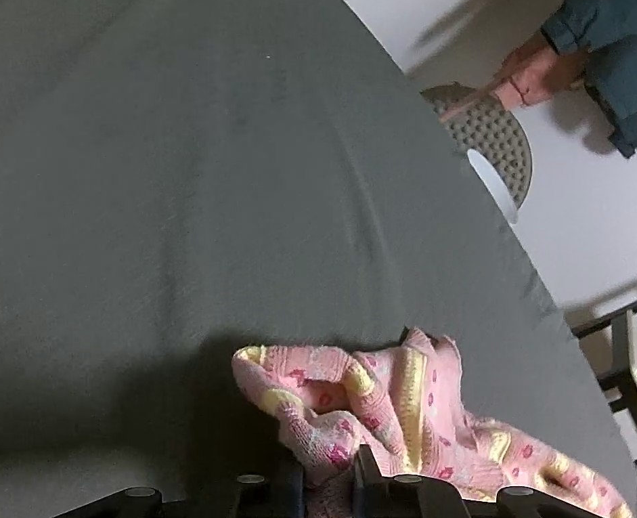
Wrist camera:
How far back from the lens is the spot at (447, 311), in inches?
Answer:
~14.2 inches
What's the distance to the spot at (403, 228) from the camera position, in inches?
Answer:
~14.6 inches
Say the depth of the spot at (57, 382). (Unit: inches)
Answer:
~6.0 inches
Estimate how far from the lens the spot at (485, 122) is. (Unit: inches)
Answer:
~60.2 inches
